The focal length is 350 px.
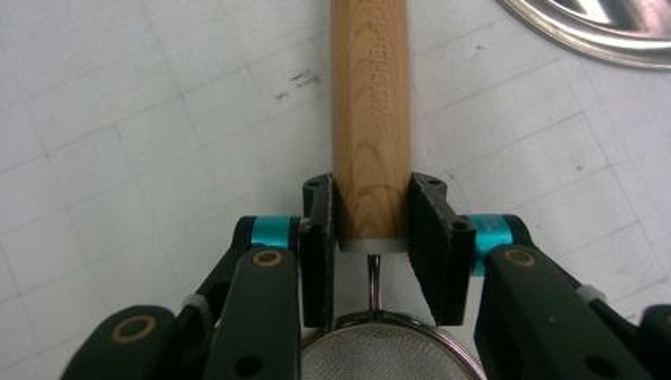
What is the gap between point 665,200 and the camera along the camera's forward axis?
0.110m

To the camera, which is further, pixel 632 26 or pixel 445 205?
pixel 632 26

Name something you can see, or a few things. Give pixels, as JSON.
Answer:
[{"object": "mesh bowl", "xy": [379, 355]}]

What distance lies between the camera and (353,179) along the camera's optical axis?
0.280 feet

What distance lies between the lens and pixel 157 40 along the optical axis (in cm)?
11.5

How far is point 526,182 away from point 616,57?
0.162ft

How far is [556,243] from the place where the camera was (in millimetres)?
109

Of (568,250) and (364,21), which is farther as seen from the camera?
(568,250)

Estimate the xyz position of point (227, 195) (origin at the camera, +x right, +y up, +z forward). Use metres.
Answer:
(-0.035, -0.002, 0.111)

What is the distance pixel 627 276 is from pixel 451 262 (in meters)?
0.082

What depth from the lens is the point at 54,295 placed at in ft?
0.361

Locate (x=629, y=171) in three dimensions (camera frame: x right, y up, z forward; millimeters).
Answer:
(95, 6, 111)

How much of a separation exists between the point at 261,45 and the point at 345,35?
38mm

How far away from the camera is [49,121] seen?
114 millimetres

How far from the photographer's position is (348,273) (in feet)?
0.360

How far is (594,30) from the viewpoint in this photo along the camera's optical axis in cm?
10.9

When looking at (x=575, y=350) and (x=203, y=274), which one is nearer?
(x=575, y=350)

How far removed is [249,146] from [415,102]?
0.056 meters
